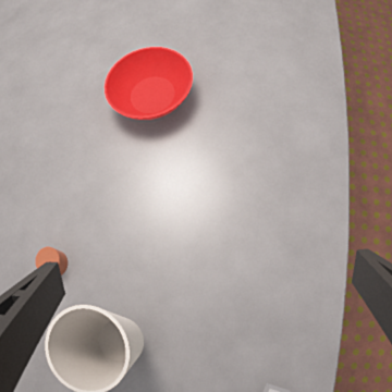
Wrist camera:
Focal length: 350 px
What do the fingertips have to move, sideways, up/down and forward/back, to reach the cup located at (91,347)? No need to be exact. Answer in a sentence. Go 12 centimeters left, 21 centimeters down and 19 centimeters forward.
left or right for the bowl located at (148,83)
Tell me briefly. Left, no doubt.
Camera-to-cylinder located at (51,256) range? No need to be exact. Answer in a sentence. The cylinder located at (51,256) sits about 38 centimeters away.
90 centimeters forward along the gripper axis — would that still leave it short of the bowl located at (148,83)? No.
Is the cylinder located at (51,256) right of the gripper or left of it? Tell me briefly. Left, that's it.
